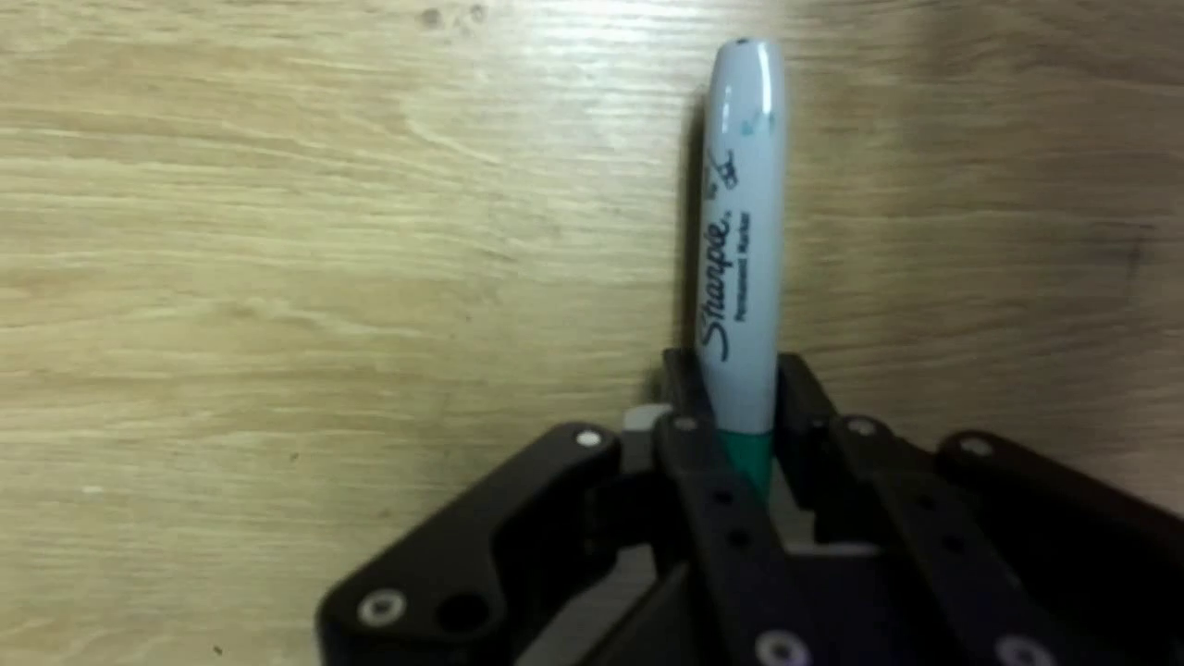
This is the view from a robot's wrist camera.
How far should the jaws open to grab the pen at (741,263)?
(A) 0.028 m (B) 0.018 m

(B)

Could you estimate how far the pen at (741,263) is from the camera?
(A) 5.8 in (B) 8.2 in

(A)

